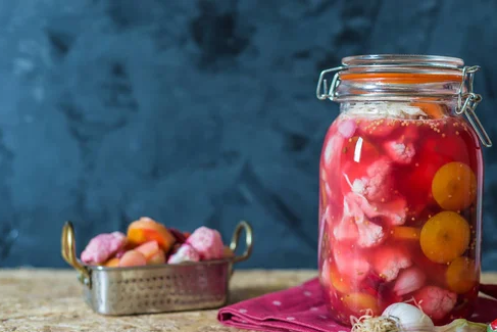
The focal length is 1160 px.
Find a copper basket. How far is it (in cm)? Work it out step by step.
Pixel: (155, 281)
Opposite edges: (82, 283), (247, 258)
Size in pixels = √((247 − 82)² + (283 − 258)²) = 167 px
Real size ≈ 13.5 cm
Distance = focal length × real size ÷ size in pixels = 1160 × 13.5 ÷ 167 = 93.8 cm
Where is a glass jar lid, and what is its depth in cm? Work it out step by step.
Pixel: (404, 83)
Opposite edges: (320, 73), (480, 95)
Size in pixels = √((480 − 320)² + (95 − 73)²) = 162 px
Real size ≈ 11.6 cm
Distance = focal length × real size ÷ size in pixels = 1160 × 11.6 ÷ 162 = 83.1 cm
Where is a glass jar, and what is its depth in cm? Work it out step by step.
Pixel: (400, 186)
Opposite edges: (398, 300), (404, 55)
Size in pixels = √((404 − 398)² + (300 − 55)²) = 245 px
Real size ≈ 17.5 cm
Distance = focal length × real size ÷ size in pixels = 1160 × 17.5 ÷ 245 = 82.9 cm
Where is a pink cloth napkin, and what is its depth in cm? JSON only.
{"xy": [322, 327], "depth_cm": 84.7}
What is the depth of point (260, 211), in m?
1.192
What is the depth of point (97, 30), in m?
1.166
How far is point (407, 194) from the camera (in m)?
0.818
